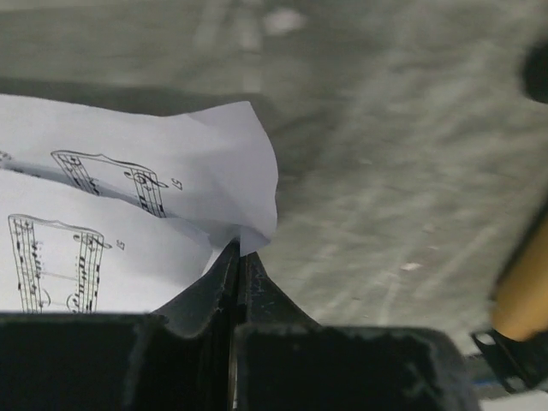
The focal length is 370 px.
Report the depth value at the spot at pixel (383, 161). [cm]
14 cm
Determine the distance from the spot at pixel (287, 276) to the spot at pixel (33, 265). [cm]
11 cm
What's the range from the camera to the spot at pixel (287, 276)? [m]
0.18 m
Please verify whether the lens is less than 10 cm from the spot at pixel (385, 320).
nope
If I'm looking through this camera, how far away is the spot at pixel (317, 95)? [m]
0.12 m
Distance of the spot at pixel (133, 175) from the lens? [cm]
12 cm
